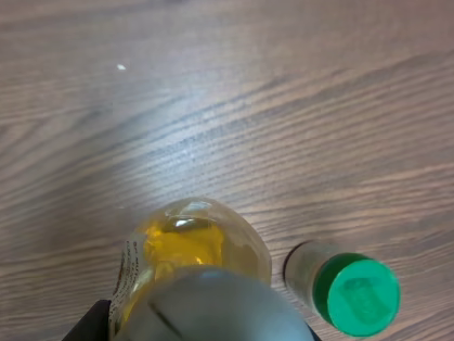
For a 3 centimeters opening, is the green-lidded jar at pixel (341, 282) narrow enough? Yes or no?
No.
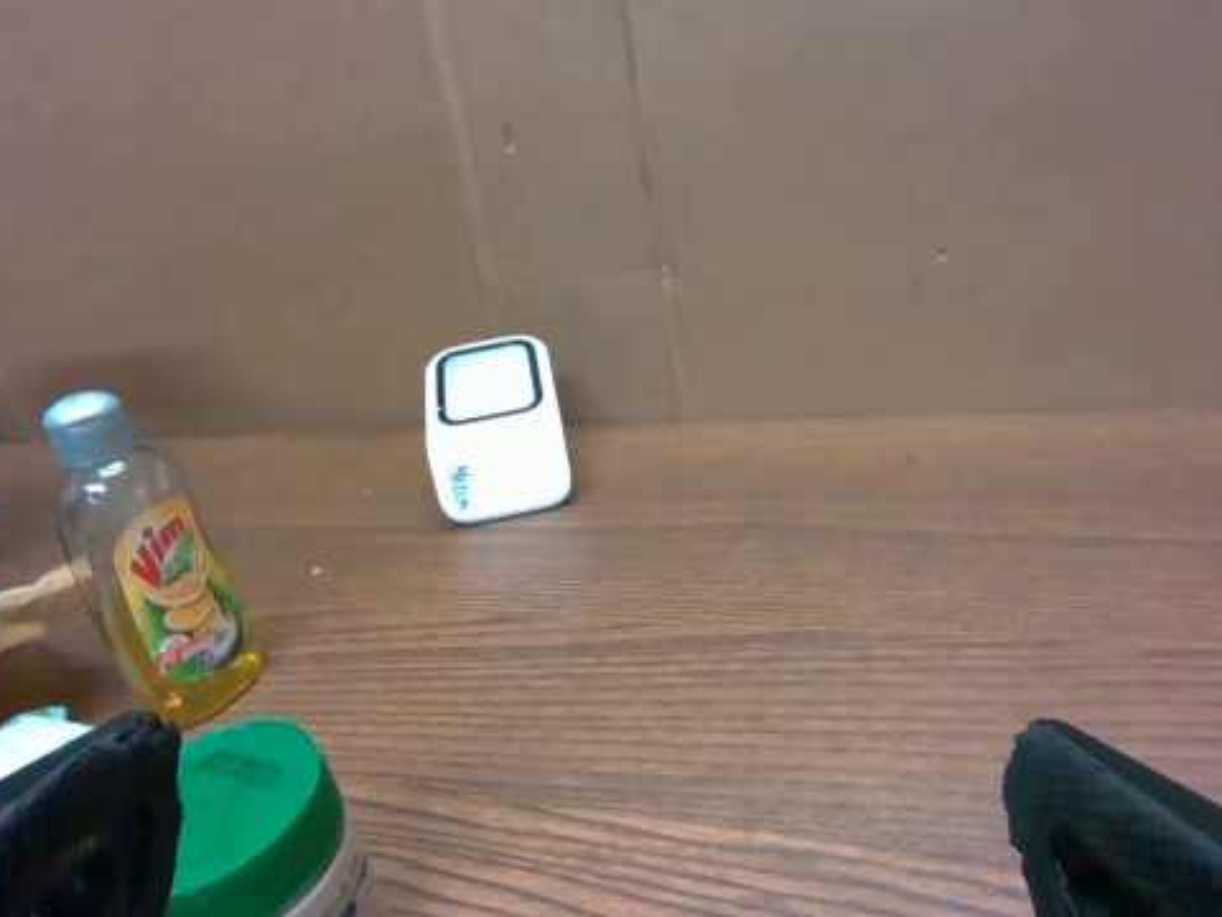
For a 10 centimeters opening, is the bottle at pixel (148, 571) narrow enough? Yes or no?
Yes.
